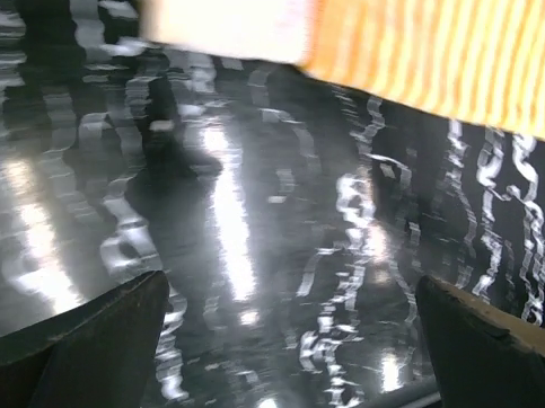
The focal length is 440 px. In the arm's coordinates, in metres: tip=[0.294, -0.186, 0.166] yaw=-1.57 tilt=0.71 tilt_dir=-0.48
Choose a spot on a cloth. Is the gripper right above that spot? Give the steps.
Cloth: at (242, 5)
Going straight down, the gripper lands at: (203, 199)
Error right in the picture: about 0.019 m
Error up in the picture: about 0.115 m
Picture right, in the arm's axes = (cos(yaw), sin(yaw)) = (cos(-1.57), sin(-1.57)) = (0.001, -1.000)
Picture up, in the arm's axes = (-sin(yaw), cos(yaw)) = (1.000, 0.001)
Move = error right * picture right + error up * picture up = 0.019 * (0.001, -1.000) + 0.115 * (1.000, 0.001) = (0.115, -0.019) m
Goal = tip + move = (0.294, -0.186) + (0.115, -0.019) = (0.409, -0.205) m
Distance to move = sqrt(0.115^2 + (-0.019)^2) = 0.117 m
Lined up (within 0.02 m)? 0.117 >= 0.02, so no
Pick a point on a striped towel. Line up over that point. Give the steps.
Striped towel: at (525, 42)
Going straight down, the gripper lands at: (203, 199)
Error right in the picture: about 0.239 m
Error up in the picture: about 0.113 m
Picture right, in the arm's axes = (cos(yaw), sin(yaw)) = (cos(-1.57), sin(-1.57)) = (0.001, -1.000)
Picture up, in the arm's axes = (-sin(yaw), cos(yaw)) = (1.000, 0.001)
Move = error right * picture right + error up * picture up = 0.239 * (0.001, -1.000) + 0.113 * (1.000, 0.001) = (0.113, -0.239) m
Goal = tip + move = (0.294, -0.186) + (0.113, -0.239) = (0.407, -0.425) m
Distance to move = sqrt(0.113^2 + (-0.239)^2) = 0.264 m
Lined up already (within 0.02 m)? 0.264 >= 0.02, so no
